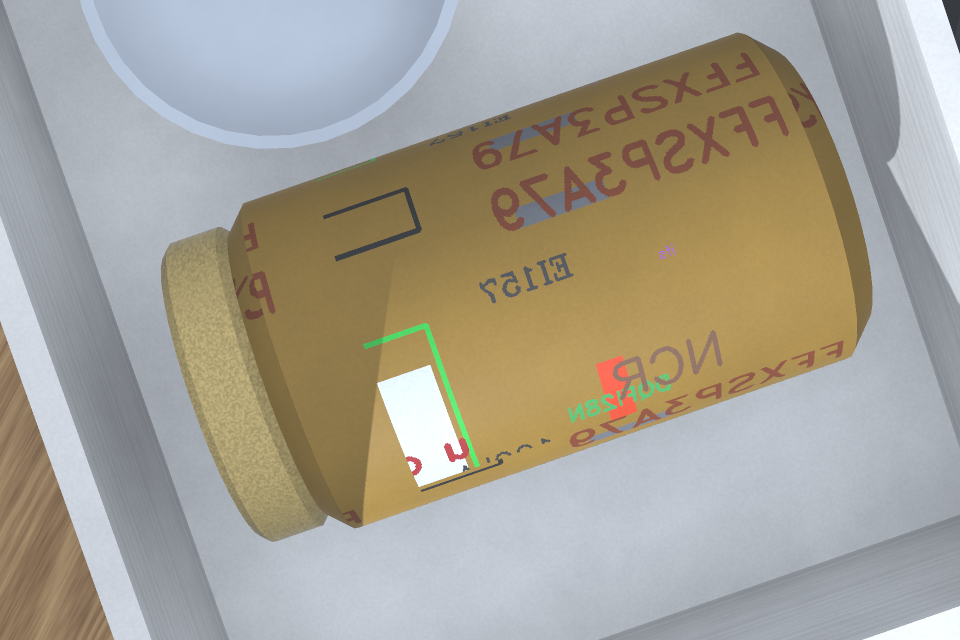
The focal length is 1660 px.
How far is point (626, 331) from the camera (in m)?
0.33
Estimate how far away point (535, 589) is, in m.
0.41
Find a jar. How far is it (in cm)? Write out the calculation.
Pixel: (520, 289)
Edge pixels: (192, 402), (846, 176)
Size in pixels = sqrt((846 - 192)^2 + (402 - 176)^2) = 692 px
Actual size: about 14.0 cm
Depth = focal length * actual size / size in pixels = 1660 * 14.0 / 692 = 33.6 cm
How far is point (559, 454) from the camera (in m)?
0.36
